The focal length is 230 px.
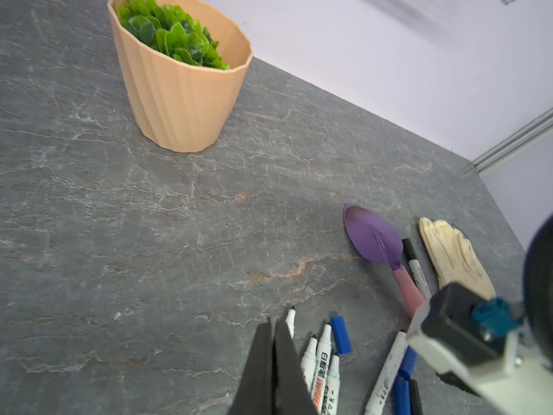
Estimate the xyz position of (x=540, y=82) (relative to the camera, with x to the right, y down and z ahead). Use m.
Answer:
(0.630, -0.281, 0.579)

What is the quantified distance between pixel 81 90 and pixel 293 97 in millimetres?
359

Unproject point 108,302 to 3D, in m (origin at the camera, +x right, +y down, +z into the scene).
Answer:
(-0.143, 0.075, 0.194)

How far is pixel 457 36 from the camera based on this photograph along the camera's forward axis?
0.507 m

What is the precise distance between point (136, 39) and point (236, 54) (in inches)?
4.86

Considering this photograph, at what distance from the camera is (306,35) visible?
494 mm

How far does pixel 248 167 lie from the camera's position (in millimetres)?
338

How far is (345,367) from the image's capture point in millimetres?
254

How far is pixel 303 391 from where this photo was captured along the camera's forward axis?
63 mm

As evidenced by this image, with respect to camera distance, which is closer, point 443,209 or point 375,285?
point 375,285

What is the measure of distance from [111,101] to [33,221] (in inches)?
6.76

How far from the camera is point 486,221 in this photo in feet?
1.854

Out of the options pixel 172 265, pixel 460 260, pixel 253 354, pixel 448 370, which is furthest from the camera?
pixel 460 260

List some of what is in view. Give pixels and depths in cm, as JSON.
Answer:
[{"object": "capped black pen", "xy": [415, 262], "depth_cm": 36.5}]

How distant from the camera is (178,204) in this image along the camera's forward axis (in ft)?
0.867

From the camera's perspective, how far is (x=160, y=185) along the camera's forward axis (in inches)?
10.49

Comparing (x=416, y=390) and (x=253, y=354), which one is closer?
(x=253, y=354)
